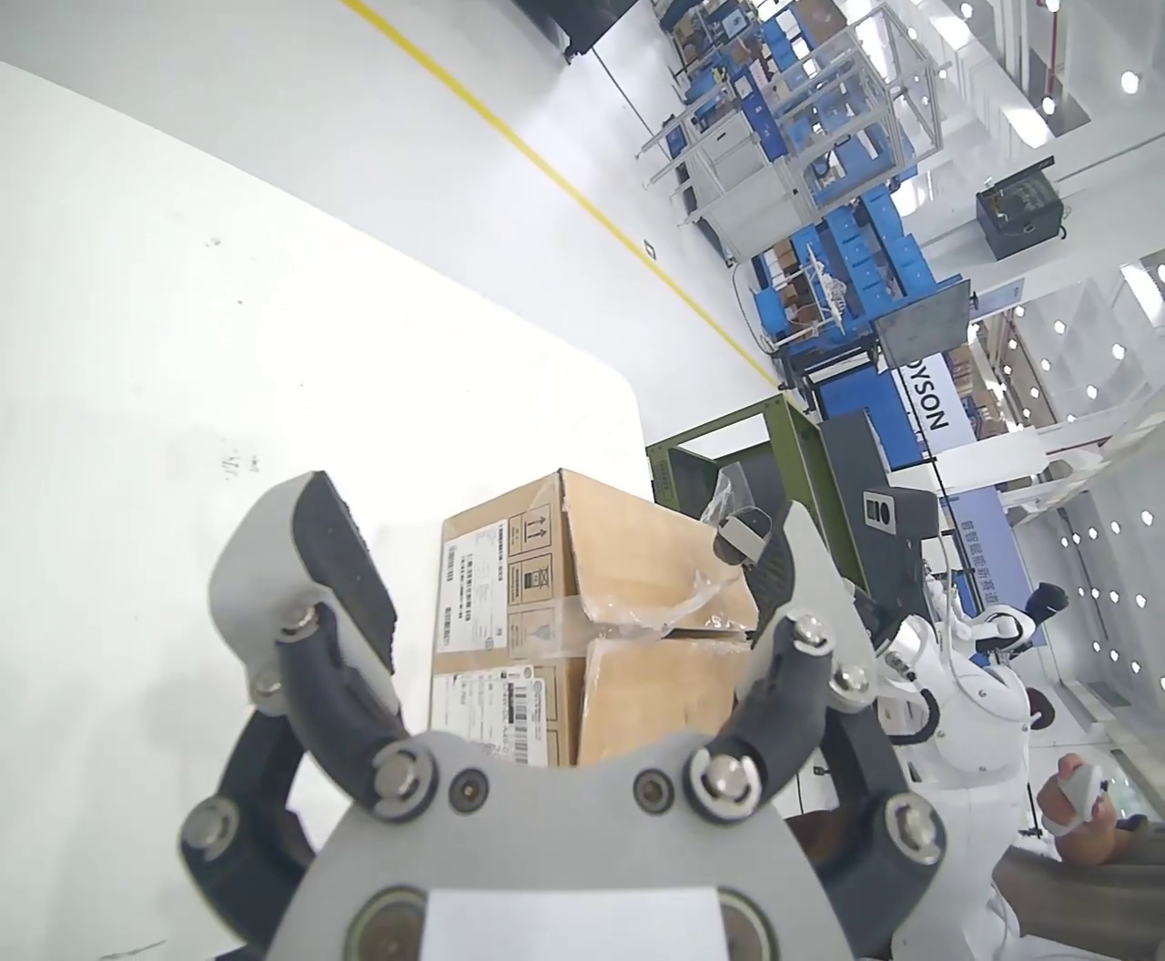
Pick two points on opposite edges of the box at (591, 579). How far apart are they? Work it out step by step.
Real size ≈ 28.2 cm
Edge pixels: (431, 699), (679, 514)
Apparent size = √((679 − 431)² + (699 − 514)²) = 309 px
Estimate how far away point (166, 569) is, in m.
0.268
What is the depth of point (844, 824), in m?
0.067
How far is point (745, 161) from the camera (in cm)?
325.8
